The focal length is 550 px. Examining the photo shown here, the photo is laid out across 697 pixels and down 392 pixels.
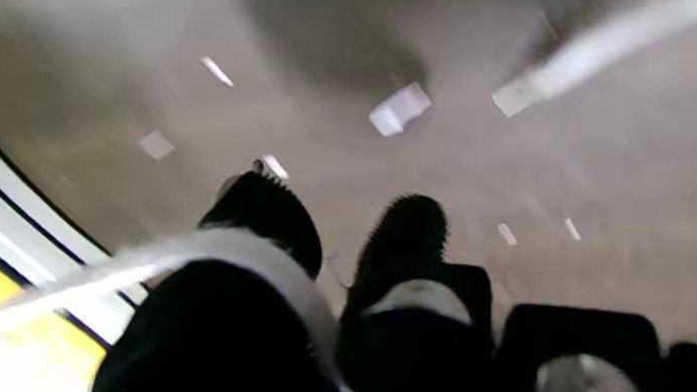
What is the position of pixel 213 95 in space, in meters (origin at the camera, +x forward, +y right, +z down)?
(0.175, -0.040, -0.030)

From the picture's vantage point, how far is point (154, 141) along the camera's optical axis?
19.7 cm

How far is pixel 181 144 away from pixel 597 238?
0.501 feet

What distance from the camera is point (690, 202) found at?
0.579 ft

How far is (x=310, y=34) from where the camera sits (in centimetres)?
15.1

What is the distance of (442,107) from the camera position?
16.3cm

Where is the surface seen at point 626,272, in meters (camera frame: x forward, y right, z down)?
(0.213, 0.115, 0.032)

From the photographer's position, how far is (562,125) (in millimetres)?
160

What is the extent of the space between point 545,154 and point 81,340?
192 mm

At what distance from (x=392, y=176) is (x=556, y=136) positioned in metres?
0.057

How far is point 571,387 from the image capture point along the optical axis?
5.7 centimetres

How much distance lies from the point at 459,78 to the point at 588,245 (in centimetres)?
9.5

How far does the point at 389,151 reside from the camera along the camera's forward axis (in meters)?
0.181

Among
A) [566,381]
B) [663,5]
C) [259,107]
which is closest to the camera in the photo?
[566,381]

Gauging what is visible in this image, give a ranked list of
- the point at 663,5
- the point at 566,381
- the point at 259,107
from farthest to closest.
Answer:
the point at 259,107 → the point at 663,5 → the point at 566,381

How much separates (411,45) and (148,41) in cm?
7.3

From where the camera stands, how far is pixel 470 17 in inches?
5.42

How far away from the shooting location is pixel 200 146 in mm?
195

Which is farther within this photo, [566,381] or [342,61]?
[342,61]

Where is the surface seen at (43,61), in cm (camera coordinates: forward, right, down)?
(17.5, -8.7, -3.9)

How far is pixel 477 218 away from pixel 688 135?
0.077 m

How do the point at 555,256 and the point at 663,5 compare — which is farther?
the point at 555,256
